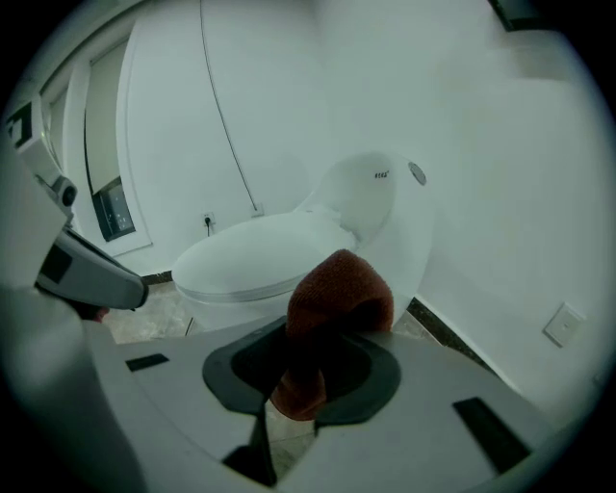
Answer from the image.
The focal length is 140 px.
Query: Estimate the camera's range to the toilet located at (280, 255).
A) 24.7 cm
B) 193.3 cm
C) 97.3 cm
D) 49.0 cm
Result: A
Query: Estimate the camera's range to the cloth located at (337, 299).
A) 24.5 cm
B) 4.7 cm
C) 8.2 cm
D) 14.2 cm
Result: C
Query: Estimate the camera's range to pixel (411, 172).
A) 79.2 cm
B) 40.5 cm
C) 20.7 cm
D) 155.2 cm
Result: C
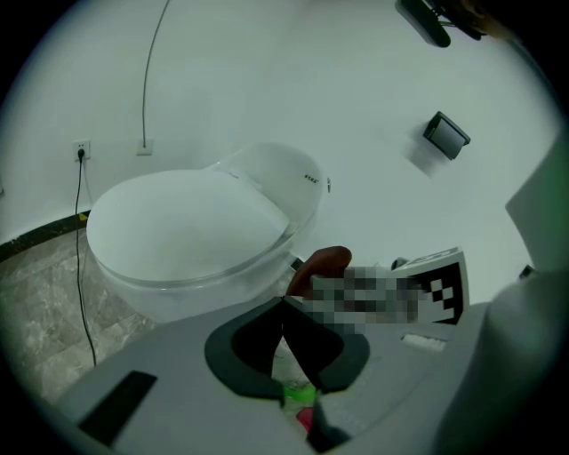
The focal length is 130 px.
Query: Estimate the camera's range to the toilet located at (188, 232).
A) 35.6 cm
B) 19.5 cm
Result: B
Query: Estimate the camera's range to the cloth located at (324, 260).
A) 20.3 cm
B) 35.3 cm
C) 6.7 cm
D) 11.6 cm
Result: A
Query: Estimate the camera's range to pixel (263, 246).
A) 8.2 cm
B) 12.0 cm
C) 17.6 cm
D) 25.7 cm
Result: D
